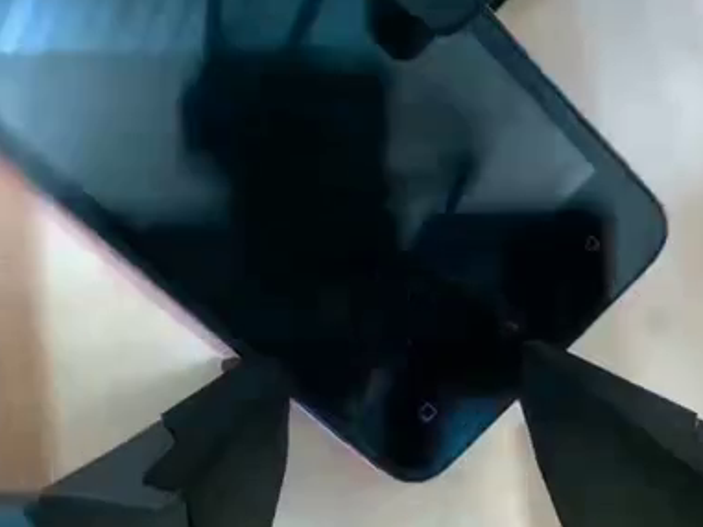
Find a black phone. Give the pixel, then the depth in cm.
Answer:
(368, 242), 10.4 cm

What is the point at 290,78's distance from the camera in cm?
10.2

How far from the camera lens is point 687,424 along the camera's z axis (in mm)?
73

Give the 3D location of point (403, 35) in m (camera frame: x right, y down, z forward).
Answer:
(0.009, -0.040, 0.105)

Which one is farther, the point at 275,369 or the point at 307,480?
the point at 307,480

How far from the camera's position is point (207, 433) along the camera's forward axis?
0.228 ft

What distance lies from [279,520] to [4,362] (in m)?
0.055

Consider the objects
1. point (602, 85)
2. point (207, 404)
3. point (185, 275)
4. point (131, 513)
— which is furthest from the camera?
point (602, 85)

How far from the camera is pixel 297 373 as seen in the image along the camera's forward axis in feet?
0.336

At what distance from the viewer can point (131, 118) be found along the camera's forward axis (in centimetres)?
9.7

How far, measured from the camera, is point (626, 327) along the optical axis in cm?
15.3

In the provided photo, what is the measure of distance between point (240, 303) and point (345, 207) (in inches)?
0.95

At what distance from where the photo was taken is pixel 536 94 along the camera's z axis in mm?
111

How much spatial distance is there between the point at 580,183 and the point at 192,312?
0.075 m

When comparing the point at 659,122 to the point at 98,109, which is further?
the point at 659,122

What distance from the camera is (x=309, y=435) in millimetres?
114

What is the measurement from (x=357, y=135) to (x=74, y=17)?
49 mm

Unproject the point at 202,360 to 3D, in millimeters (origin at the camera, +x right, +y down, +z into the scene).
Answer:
(-27, 18, 109)
